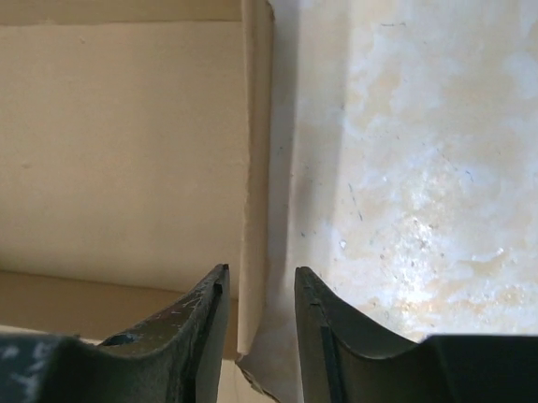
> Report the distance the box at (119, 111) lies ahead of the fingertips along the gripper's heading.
About 13 centimeters, forward only.
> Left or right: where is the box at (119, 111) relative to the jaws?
It's left for the box at (119, 111).
